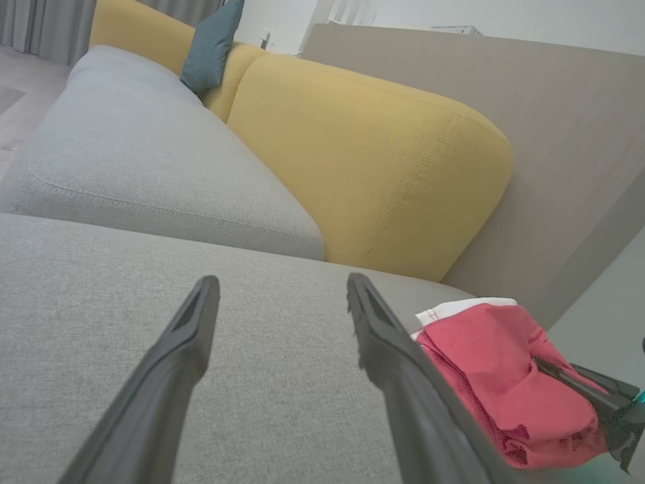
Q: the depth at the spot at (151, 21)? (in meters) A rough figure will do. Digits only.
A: 2.13
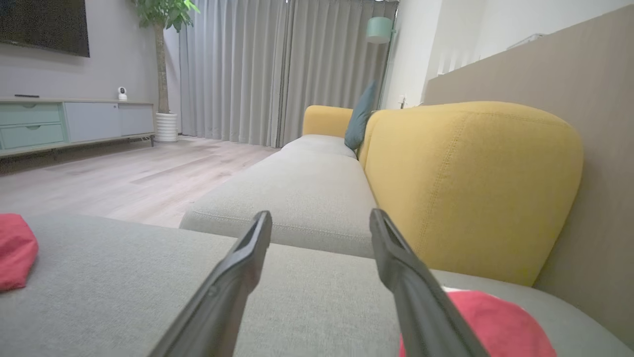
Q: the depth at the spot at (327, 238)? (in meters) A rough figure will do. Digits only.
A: 0.60
